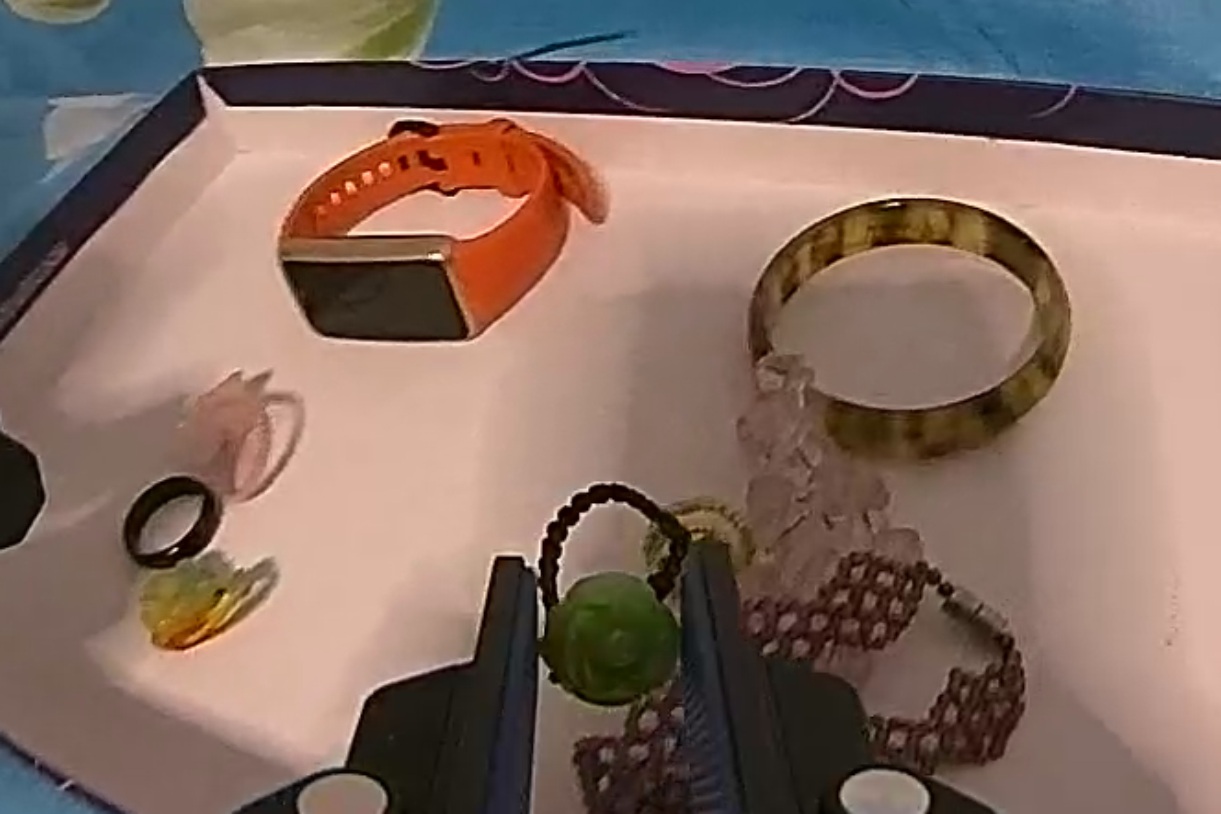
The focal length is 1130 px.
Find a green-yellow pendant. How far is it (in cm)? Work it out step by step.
Position in the image: (609, 636)
Edge pixels: (573, 583), (644, 696)
Size in the image = sqrt((644 - 573)^2 + (696 - 583)^2) = 133 px
Physical size: about 1.5 cm
Distance = focal length * physical size / size in the image = 1130 * 1.5 / 133 = 12.7 cm
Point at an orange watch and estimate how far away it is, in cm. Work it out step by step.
Position in the image: (365, 289)
Edge pixels: (307, 317), (559, 145)
Size in the image = sqrt((559 - 307)^2 + (317 - 145)^2) = 305 px
Physical size: about 6.9 cm
Distance = focal length * physical size / size in the image = 1130 * 6.9 / 305 = 25.6 cm
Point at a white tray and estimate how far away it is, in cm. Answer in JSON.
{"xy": [1181, 537], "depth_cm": 16.6}
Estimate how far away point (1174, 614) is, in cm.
15.7
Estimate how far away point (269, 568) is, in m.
0.209
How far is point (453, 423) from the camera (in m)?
0.225
